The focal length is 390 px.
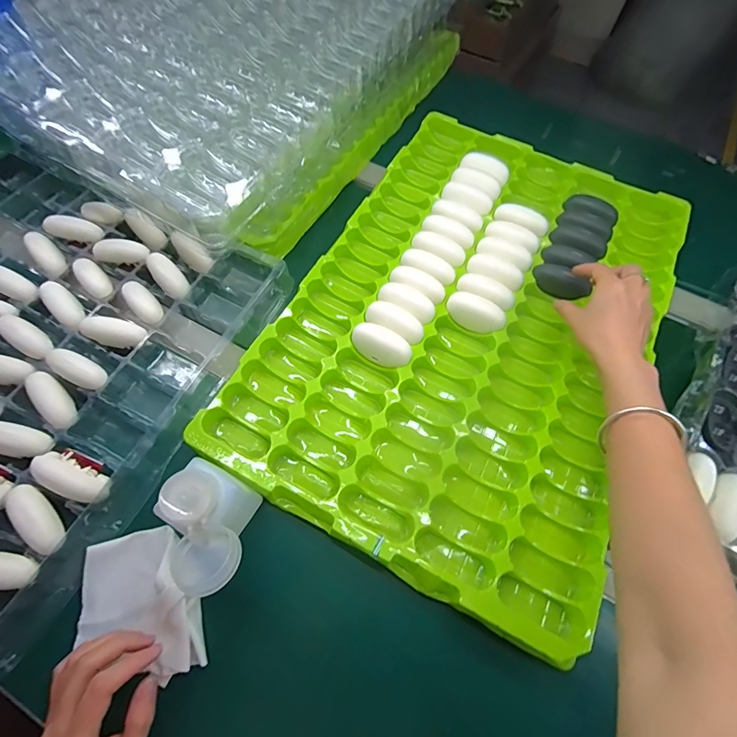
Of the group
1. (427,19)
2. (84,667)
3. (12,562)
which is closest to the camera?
(84,667)

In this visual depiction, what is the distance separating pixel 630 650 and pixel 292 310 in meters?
0.398

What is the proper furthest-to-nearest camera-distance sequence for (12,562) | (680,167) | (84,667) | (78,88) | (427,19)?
(680,167)
(427,19)
(78,88)
(12,562)
(84,667)

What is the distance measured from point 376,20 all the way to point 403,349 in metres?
0.458

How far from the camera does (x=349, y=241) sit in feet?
1.660

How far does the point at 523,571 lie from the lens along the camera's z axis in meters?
0.356

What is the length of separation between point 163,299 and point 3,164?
314mm

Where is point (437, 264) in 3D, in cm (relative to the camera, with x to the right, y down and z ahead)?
(8.1, -12.2, 45.7)

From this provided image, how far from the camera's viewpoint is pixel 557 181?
1.815ft

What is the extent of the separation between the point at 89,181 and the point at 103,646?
423mm

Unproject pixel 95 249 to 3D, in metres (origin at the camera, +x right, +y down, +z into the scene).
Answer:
(-0.320, -0.140, 0.459)

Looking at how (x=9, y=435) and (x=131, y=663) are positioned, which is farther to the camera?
(x=9, y=435)

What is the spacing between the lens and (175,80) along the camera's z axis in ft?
1.412

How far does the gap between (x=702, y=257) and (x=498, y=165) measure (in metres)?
0.300

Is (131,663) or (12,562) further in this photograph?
(12,562)

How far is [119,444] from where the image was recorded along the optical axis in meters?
0.417

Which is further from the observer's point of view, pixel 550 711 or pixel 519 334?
pixel 519 334

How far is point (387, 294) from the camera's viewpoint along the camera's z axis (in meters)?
0.452

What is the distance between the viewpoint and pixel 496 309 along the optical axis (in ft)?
1.421

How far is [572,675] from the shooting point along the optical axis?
0.328m

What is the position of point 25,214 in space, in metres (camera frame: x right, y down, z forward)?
(-0.440, -0.197, 0.501)

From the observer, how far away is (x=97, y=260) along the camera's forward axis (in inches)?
18.33

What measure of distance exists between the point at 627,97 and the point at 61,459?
8.777ft
